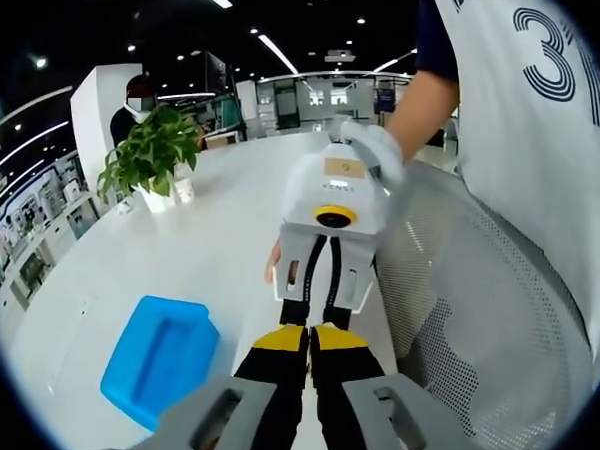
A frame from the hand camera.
Measured from the camera, the farther of the surface at (395, 284) and the surface at (357, 328) is the surface at (395, 284).
The distance of the surface at (357, 328) from the surface at (306, 162) is about 19.7 cm.
Between the surface at (306, 162) and the surface at (236, 129), the more distant from the lens is the surface at (236, 129).
The surface at (183, 116) appears at a camera distance of 53.1 cm.
The distance from the surface at (395, 284) to the surface at (284, 143) is 122.7 cm.
